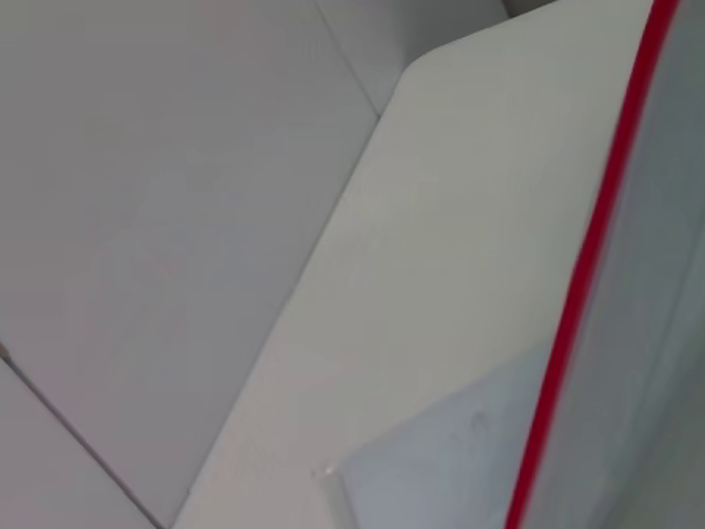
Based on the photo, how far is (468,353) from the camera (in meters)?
0.462

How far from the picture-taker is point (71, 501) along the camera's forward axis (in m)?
0.422

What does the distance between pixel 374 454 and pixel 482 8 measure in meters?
0.705

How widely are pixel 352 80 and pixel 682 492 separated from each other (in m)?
0.481

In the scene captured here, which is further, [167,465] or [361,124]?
[361,124]

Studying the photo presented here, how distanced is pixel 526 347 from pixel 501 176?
176mm

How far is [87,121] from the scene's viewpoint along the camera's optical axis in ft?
1.577

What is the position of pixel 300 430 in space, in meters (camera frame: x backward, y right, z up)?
(-0.486, -0.026, -0.085)

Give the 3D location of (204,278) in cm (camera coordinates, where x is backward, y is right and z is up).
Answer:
(-53.7, -8.2, -0.8)

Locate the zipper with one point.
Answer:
(592, 251)

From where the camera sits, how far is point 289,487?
453mm

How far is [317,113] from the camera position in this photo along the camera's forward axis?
0.693 m

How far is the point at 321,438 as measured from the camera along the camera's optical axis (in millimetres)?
472

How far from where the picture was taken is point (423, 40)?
0.880m

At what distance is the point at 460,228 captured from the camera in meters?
0.564

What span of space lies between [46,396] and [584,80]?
0.397 m

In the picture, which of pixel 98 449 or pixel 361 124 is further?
pixel 361 124
